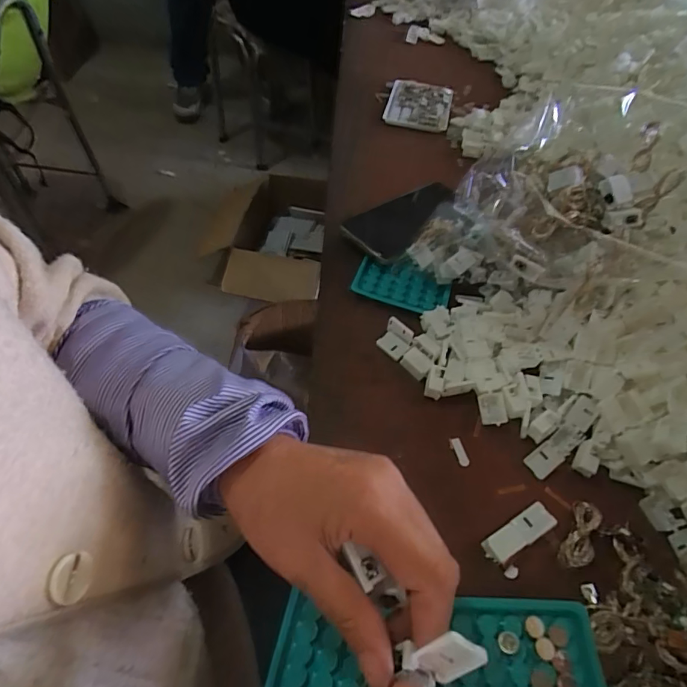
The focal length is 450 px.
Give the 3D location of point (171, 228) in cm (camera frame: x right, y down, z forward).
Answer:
(-67.7, -45.1, 178.7)

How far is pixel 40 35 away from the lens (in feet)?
3.813

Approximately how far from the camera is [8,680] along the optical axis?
188mm

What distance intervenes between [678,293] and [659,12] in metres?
0.607

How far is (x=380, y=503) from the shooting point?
203 millimetres

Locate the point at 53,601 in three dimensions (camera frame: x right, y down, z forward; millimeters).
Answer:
(-130, 116, 203)

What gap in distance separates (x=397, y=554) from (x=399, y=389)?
0.704 feet

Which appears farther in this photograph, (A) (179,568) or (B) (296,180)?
(B) (296,180)

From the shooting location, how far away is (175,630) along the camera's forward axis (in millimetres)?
282

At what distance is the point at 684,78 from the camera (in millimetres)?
594

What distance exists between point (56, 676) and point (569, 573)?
312 mm

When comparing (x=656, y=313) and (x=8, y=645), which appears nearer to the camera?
(x=8, y=645)

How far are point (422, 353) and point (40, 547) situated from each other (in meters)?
0.304

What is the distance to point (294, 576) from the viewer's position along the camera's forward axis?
0.211m

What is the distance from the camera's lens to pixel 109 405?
277mm

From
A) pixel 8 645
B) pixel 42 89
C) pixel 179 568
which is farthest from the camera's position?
pixel 42 89

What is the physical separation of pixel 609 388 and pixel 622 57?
0.530 metres

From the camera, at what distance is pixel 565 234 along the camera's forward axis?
419 millimetres

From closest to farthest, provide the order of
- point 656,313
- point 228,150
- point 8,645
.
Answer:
point 8,645
point 656,313
point 228,150

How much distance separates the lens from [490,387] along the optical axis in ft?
1.264

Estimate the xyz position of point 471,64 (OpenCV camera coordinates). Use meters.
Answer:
(0.238, -0.517, 0.839)

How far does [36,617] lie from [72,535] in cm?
3.5

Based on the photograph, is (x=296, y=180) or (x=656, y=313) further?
(x=296, y=180)
